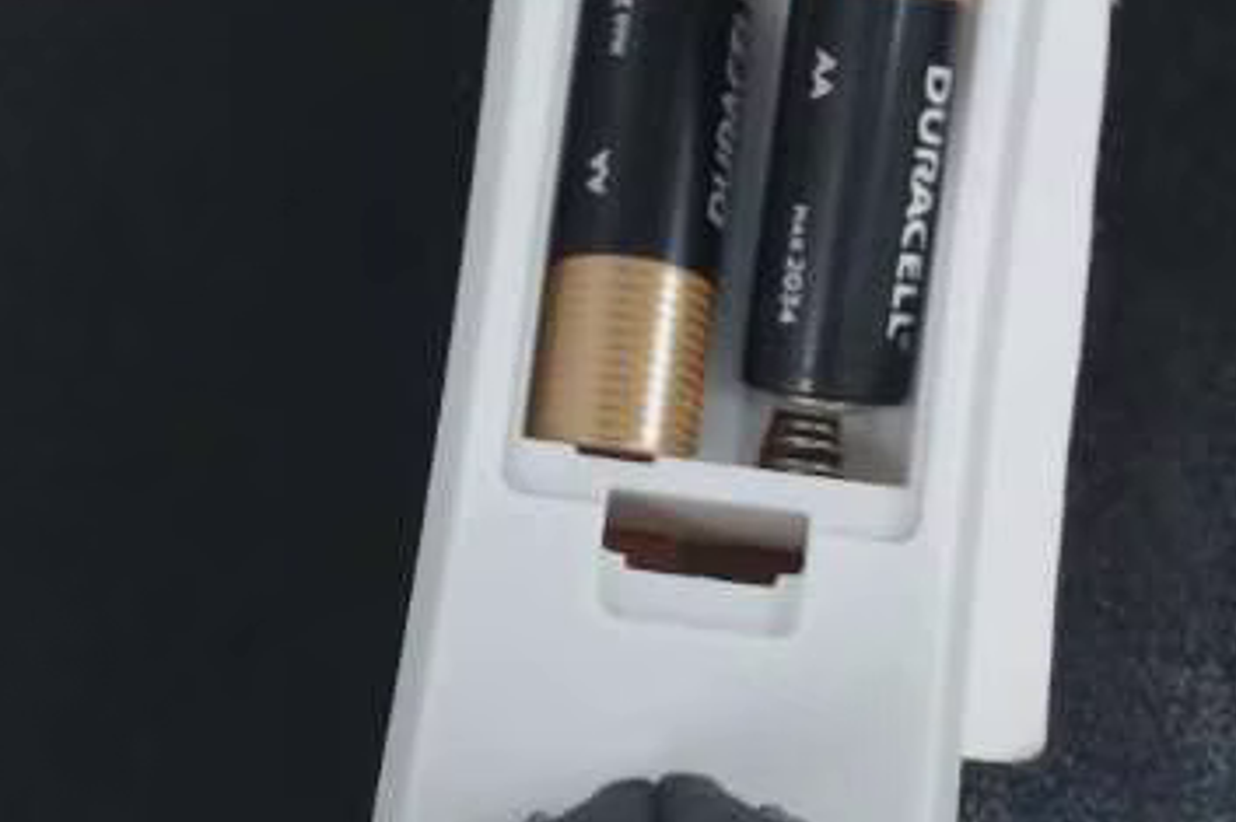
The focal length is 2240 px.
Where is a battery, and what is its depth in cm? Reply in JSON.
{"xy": [663, 50], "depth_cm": 16.5}
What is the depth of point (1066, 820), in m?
0.195
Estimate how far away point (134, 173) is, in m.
0.198
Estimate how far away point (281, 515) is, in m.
0.195
